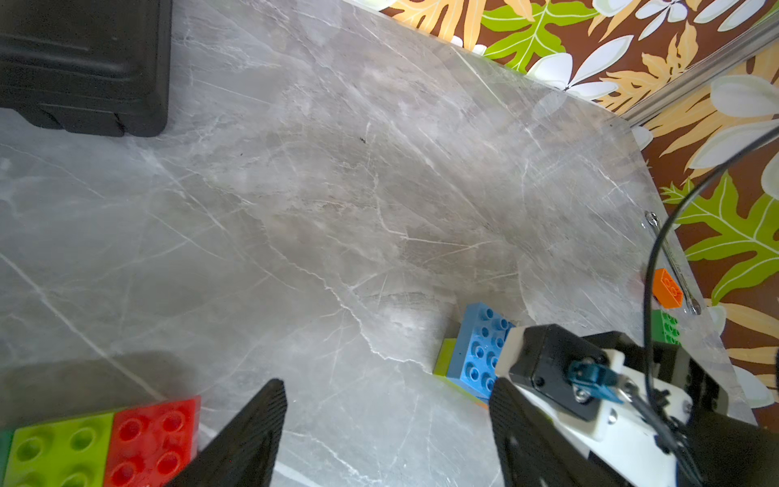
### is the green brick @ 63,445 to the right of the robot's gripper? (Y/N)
N

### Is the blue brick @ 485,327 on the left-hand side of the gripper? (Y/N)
N

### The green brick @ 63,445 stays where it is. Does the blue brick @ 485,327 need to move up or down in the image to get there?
down

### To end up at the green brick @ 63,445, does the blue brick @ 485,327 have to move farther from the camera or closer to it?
closer

